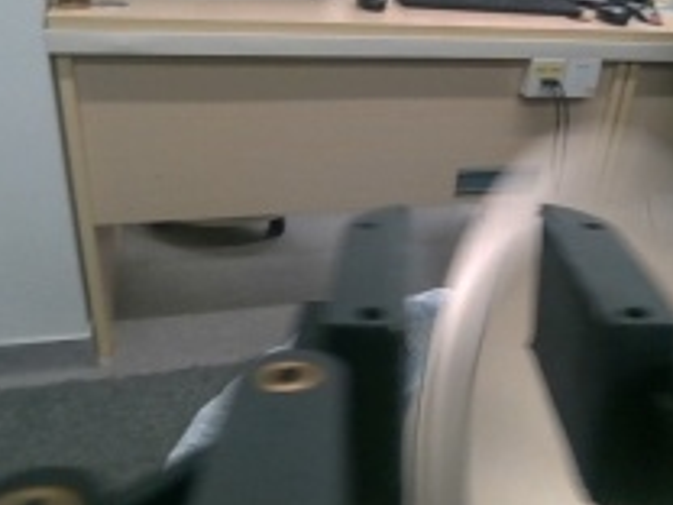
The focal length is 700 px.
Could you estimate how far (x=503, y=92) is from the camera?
1.500 m

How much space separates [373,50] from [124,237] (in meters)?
1.011

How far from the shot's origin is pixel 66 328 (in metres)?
1.552

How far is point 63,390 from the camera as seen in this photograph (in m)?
1.521

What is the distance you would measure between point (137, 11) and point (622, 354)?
1383 mm

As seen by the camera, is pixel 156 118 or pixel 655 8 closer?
pixel 156 118

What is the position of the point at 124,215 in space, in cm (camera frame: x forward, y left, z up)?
(147.1, 42.6, 7.7)

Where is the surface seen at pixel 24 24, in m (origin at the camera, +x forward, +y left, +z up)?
(1.224, 0.525, 0.387)

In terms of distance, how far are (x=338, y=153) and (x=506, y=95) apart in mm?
392

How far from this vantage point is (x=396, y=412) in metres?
0.079

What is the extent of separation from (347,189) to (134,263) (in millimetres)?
714

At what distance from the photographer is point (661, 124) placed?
163.0 cm

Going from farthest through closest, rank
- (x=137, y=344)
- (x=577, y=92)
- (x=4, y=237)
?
(x=137, y=344) > (x=577, y=92) > (x=4, y=237)

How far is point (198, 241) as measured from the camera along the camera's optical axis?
2.060 meters

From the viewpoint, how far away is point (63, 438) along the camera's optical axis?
1404 millimetres

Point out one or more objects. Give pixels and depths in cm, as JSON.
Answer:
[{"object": "desk", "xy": [364, 33], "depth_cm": 135.9}]

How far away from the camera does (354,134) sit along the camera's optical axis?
1.477m

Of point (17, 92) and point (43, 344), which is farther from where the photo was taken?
point (43, 344)
